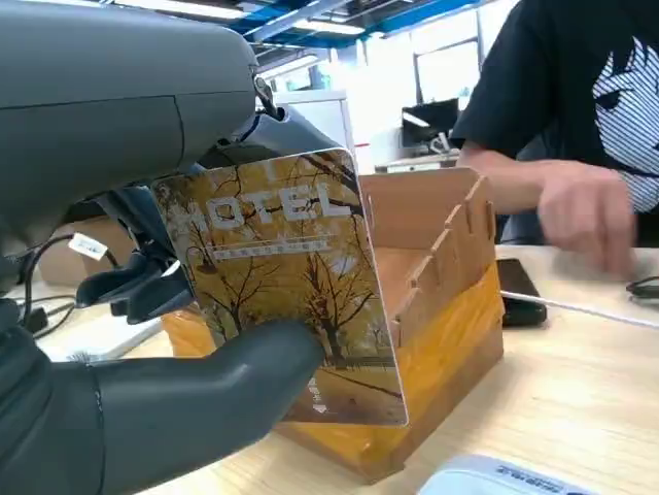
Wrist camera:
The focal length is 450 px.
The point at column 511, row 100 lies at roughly 59.9 centimeters from the camera.
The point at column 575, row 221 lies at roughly 40.1 centimeters from the camera.
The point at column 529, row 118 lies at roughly 60.6 centimeters from the camera.
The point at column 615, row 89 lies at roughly 58.2 centimeters from the camera.
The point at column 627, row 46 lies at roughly 56.5 centimeters from the camera.
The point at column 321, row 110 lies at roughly 65.8 centimeters from the camera.
